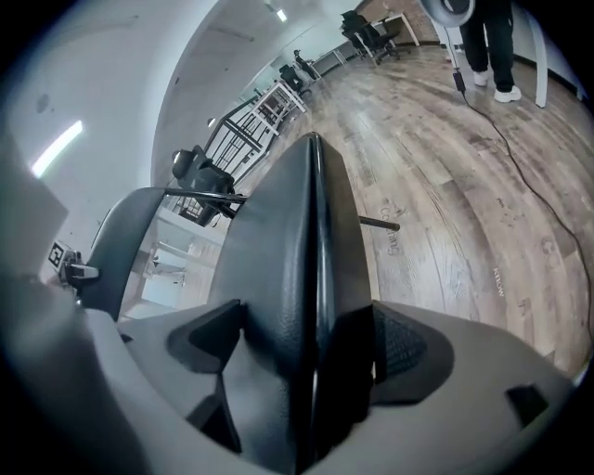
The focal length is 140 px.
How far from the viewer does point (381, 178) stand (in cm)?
58.9

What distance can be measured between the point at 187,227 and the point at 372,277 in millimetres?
833

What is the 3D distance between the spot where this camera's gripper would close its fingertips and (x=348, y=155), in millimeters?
973

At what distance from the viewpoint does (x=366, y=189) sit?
2.063 ft

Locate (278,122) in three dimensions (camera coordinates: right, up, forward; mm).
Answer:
(-533, 3007, 3176)

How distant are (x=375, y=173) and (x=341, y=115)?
106.4 centimetres

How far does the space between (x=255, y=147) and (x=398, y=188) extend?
2.740 meters

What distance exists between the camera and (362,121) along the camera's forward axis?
2.869 ft

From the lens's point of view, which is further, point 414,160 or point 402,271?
point 414,160

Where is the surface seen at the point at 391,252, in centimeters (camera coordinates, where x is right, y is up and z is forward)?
(32.9, -6.5, 44.6)

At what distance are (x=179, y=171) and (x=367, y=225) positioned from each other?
1940mm

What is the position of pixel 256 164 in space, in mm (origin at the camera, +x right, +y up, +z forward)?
(-825, 1373, 2528)

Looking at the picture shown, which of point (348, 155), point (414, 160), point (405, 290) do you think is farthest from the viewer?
point (348, 155)

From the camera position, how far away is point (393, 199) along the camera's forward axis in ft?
1.677

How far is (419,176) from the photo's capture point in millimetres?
459

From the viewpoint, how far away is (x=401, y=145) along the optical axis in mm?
570

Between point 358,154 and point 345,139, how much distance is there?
272 millimetres

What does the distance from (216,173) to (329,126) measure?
3.885 ft

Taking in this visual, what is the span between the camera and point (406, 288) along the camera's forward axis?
1.206 ft

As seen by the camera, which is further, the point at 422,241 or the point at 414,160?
the point at 414,160

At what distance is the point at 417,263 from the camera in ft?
1.218

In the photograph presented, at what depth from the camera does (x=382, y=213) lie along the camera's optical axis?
526 mm

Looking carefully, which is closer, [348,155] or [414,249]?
[414,249]

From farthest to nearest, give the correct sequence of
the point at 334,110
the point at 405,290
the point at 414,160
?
the point at 334,110, the point at 414,160, the point at 405,290

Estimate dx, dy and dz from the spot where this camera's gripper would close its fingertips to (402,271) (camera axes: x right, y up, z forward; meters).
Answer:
(0.350, -0.069, 0.290)

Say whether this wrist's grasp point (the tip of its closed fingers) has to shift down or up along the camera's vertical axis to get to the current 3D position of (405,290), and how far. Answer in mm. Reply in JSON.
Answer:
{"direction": "down", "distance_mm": 126}

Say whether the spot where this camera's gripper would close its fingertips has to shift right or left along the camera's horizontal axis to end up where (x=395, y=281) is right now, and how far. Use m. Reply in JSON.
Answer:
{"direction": "right", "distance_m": 0.328}
